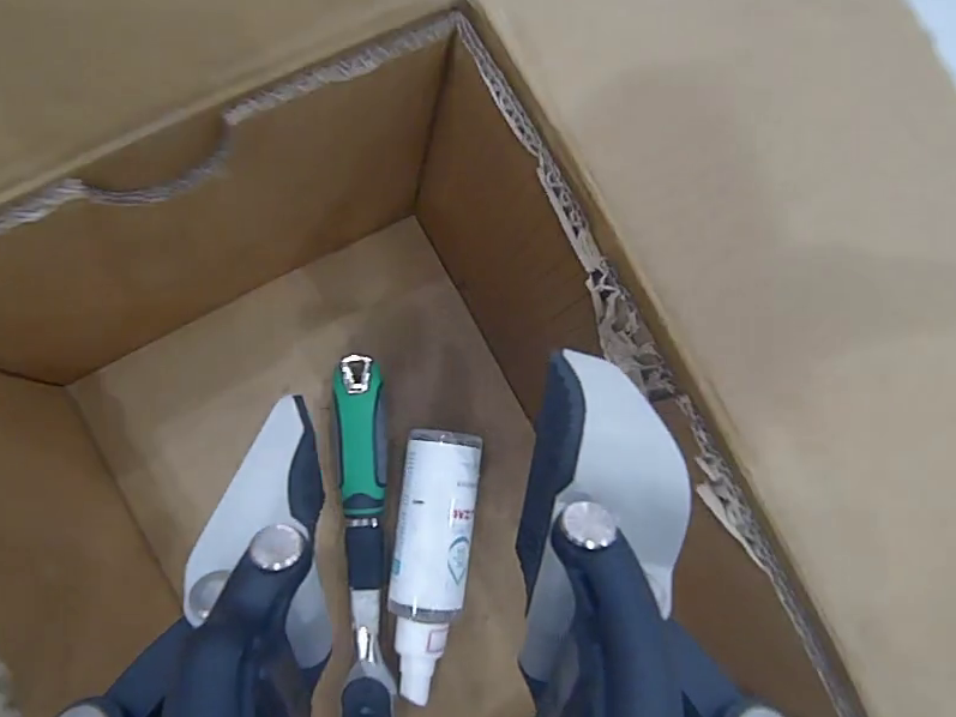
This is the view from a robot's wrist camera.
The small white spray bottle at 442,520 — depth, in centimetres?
Approx. 29.1 cm
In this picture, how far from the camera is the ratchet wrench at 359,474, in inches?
Approx. 12.1 in
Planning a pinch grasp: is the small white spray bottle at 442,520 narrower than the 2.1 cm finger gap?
No
